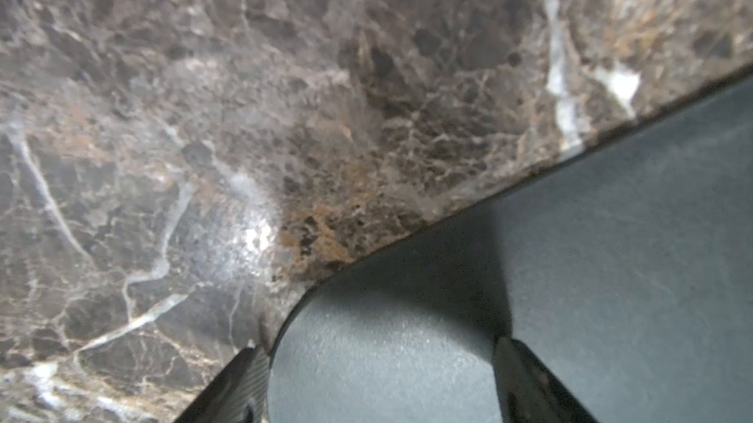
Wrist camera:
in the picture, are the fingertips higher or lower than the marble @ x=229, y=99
lower
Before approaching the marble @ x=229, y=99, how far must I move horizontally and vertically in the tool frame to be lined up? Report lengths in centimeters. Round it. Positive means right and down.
(-4, -7)
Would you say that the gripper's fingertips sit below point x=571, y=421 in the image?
no
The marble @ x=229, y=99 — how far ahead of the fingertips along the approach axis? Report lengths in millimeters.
17
